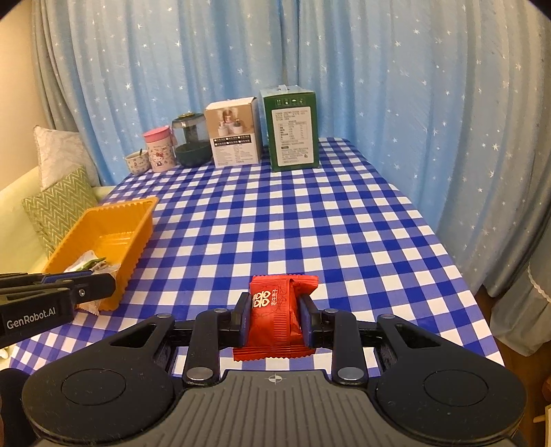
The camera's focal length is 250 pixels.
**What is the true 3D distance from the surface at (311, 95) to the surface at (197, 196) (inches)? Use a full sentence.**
The Euclidean distance from the surface at (311, 95) to the surface at (197, 196) measures 14.3 inches.

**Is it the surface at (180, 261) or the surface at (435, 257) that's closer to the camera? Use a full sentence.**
Of the surface at (180, 261) and the surface at (435, 257), nearest the camera position is the surface at (435, 257).

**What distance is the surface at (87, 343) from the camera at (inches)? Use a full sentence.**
Measured from the camera, the surface at (87, 343) is 11.5 inches away.

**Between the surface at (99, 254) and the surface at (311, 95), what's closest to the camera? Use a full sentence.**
Between the surface at (99, 254) and the surface at (311, 95), the one more in the foreground is the surface at (99, 254).

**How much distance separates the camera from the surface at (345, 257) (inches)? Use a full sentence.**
The z-distance from the camera to the surface at (345, 257) is 15.5 inches.

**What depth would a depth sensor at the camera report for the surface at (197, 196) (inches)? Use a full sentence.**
Looking through the camera, the surface at (197, 196) is about 23.5 inches away.

